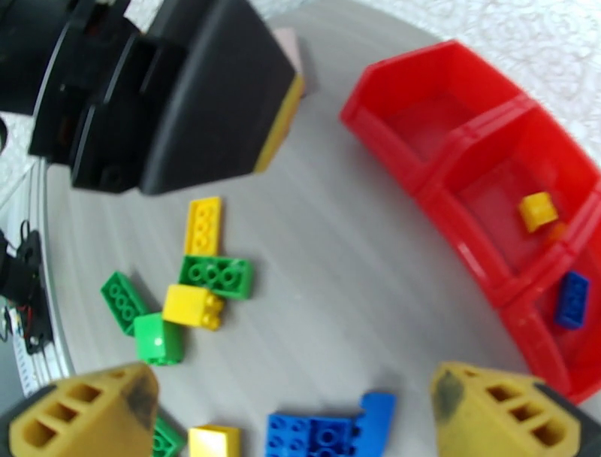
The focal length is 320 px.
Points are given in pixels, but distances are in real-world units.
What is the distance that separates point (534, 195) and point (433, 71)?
7.07 inches

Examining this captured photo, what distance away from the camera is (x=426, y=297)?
0.806 ft

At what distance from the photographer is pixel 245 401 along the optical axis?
23.2 cm

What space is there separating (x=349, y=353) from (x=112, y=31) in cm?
25.3

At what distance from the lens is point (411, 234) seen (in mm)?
273

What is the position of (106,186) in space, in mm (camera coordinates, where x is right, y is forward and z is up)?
(-50, 70, 12)

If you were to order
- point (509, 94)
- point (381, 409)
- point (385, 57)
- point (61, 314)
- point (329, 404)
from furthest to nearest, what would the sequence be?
point (385, 57)
point (61, 314)
point (509, 94)
point (329, 404)
point (381, 409)

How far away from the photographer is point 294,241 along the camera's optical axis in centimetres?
28.9

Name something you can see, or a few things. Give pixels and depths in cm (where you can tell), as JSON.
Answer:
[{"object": "blue brick", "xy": [572, 299]}, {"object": "blue bricks", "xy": [330, 432], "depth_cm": 19.9}]

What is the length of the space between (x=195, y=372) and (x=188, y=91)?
250 millimetres

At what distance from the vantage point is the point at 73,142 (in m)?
0.07

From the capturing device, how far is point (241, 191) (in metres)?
0.32

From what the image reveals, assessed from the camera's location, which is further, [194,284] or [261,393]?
[194,284]

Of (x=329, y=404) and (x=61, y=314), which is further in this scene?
(x=61, y=314)

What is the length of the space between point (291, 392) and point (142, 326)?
0.14 meters

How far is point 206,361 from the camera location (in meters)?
0.25

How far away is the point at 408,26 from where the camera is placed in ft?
1.42

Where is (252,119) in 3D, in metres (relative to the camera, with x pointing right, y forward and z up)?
(-0.013, 0.085, 0.032)
